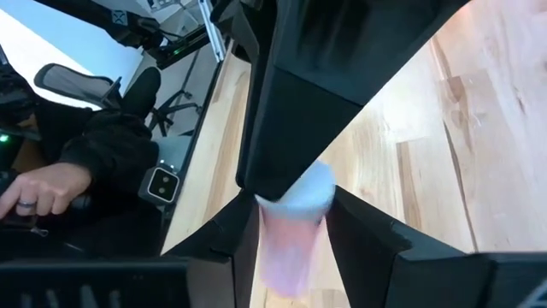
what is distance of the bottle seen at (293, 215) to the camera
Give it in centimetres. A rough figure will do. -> 9 cm.
